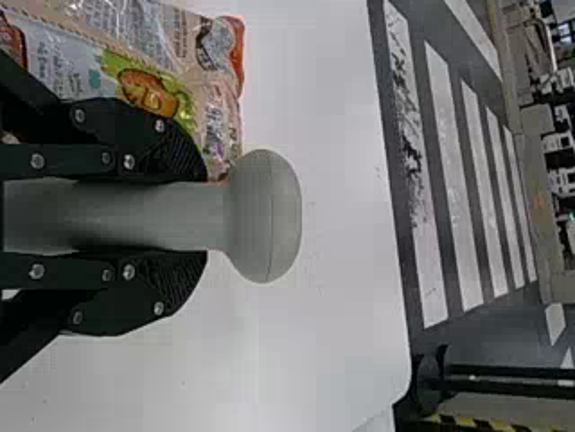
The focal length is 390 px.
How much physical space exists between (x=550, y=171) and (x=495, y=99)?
3.760 meters

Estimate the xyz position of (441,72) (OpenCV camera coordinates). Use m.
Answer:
(1.393, -1.297, 3.391)

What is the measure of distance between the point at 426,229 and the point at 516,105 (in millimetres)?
4437

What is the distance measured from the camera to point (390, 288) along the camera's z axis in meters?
0.543

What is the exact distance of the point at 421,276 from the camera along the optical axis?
2.390 metres

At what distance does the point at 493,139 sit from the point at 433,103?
200.9 cm

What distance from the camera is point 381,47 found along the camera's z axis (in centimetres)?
249.3

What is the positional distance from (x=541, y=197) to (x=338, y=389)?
7.099 meters

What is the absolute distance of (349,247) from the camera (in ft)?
1.585

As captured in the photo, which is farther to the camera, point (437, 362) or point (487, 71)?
point (487, 71)

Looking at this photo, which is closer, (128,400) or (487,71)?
(128,400)

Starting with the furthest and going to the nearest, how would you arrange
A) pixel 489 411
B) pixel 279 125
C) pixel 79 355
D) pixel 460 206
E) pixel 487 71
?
1. pixel 487 71
2. pixel 460 206
3. pixel 489 411
4. pixel 279 125
5. pixel 79 355

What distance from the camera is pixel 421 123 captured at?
2818 mm

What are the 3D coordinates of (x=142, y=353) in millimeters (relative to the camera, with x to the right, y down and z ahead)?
(-99, 96, 283)

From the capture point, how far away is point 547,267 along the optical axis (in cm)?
558.9

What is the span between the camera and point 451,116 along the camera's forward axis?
3427mm

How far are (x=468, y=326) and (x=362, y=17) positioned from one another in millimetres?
2839

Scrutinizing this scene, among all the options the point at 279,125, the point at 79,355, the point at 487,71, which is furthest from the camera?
the point at 487,71

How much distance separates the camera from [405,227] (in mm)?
2324

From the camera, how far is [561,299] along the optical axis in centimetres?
526.8

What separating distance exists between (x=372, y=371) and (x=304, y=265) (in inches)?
6.94

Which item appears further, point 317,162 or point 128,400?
point 317,162

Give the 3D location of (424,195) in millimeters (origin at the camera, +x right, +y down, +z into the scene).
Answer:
(960, -144, 2633)
